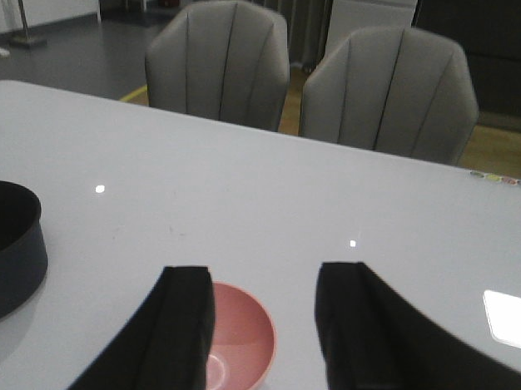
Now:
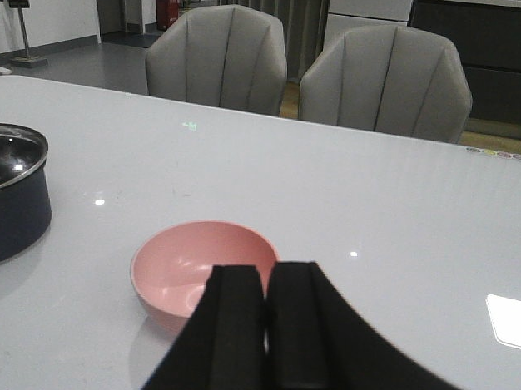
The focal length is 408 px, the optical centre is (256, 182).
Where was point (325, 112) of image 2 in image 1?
[327, 117]
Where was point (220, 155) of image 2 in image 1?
[219, 183]
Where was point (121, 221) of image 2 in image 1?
[117, 267]
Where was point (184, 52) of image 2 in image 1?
[184, 51]
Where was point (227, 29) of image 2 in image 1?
[229, 27]
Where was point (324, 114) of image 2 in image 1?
[326, 119]
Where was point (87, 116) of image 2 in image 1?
[85, 134]
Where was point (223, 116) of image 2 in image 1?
[223, 133]
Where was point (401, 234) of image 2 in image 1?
[401, 281]
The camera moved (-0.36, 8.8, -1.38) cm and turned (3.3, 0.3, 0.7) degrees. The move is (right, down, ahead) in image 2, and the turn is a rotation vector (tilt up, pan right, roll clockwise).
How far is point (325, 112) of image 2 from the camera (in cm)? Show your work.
Match in image 1: (327, 117)
Lens distortion: small
Corrected for the turn = (327, 117) rotated by (-3.3, -0.3, -0.7) degrees = (324, 140)
Shift in y = 140 - 112 = 28 px
Pixels from centre = 140 - 182 = -42 px
Depth = (focal length · move down - pixels from centre · move ahead) / shift = (408 · 8.8 - (-42) · (-1.38)) / 28 = (3590.4 - 57.96) / 28 = 3532.44 / 28 = 126.2 cm
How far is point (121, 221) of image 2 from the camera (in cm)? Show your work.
Match in image 1: (117, 267)
Lens distortion: small
Corrected for the turn = (117, 267) rotated by (-3.3, -0.3, -0.7) degrees = (114, 294)
Shift in y = 294 - 221 = 73 px
Pixels from centre = 294 - 182 = 112 px
Depth = (focal length · move down - pixels from centre · move ahead) / shift = (408 · 8.8 - 112 · (-1.38)) / 73 = (3590.4 - (-154.56)) / 73 = 3744.96 / 73 = 51.3 cm
